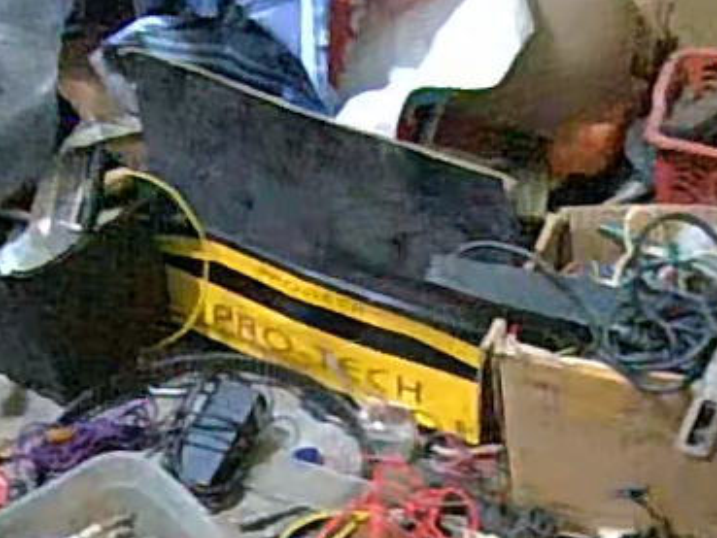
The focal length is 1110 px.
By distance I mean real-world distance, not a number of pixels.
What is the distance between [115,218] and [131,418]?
8.08 inches

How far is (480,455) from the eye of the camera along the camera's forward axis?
1087 mm

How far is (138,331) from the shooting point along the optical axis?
3.857ft

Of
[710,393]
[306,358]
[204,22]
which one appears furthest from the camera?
[306,358]

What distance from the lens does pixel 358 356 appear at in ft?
3.645

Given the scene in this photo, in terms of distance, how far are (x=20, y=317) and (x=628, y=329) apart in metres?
0.627

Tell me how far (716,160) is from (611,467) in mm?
300

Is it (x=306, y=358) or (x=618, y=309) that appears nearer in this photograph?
(x=618, y=309)

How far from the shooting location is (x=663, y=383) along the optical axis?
802 mm

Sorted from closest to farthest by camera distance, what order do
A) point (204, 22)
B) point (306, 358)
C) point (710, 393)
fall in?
1. point (710, 393)
2. point (204, 22)
3. point (306, 358)

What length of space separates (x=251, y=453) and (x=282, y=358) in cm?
10.9

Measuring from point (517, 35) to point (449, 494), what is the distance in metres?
0.400

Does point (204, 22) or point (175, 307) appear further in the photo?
point (175, 307)

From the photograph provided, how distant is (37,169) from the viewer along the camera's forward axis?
1.103 metres

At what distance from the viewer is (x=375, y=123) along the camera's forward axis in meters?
0.943

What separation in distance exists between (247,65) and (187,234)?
0.222 meters

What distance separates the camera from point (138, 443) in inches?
42.49

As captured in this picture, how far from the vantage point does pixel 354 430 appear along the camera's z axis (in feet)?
3.699

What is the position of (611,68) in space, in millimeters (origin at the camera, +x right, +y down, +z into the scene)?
(237, -188, 1057)

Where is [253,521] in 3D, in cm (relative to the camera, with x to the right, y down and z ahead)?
(-9.6, 23.1, 100.3)

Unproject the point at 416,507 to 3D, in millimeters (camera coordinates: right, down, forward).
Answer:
(51, 210, 968)

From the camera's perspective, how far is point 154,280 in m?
1.162
